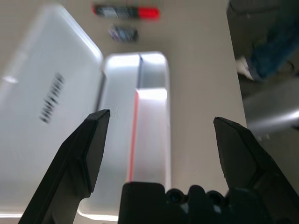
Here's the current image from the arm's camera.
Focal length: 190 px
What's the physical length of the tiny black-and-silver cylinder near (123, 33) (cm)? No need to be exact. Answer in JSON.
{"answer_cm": 5}
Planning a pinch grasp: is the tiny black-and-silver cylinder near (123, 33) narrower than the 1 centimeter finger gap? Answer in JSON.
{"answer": false}
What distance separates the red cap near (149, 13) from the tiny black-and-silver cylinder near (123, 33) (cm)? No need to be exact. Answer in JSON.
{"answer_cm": 6}
